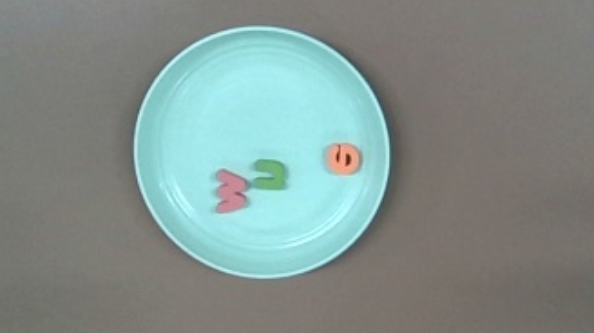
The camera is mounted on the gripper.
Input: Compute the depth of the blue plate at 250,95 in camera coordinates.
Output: Around 21.8 in.
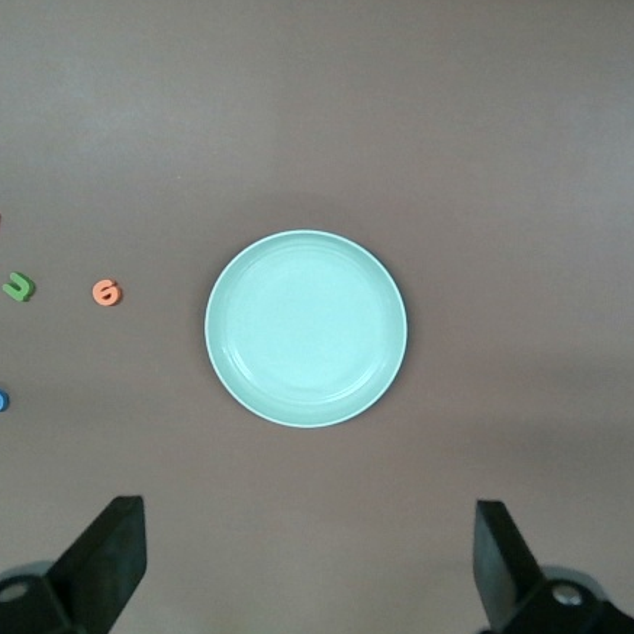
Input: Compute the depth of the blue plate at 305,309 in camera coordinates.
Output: Around 22.4 in.
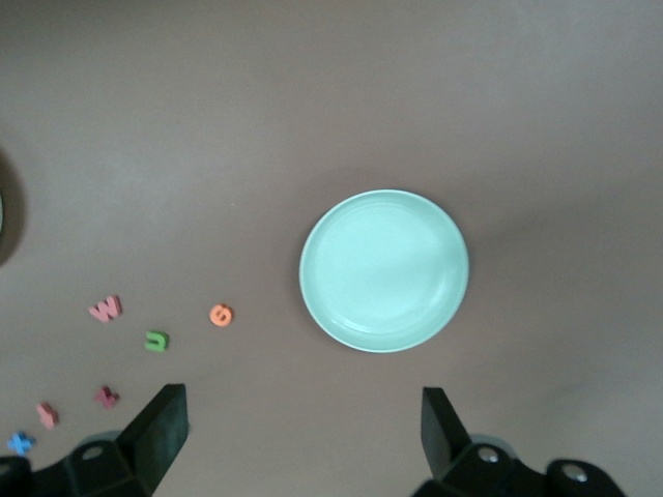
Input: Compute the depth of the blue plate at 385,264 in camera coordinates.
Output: Around 19.4 in.
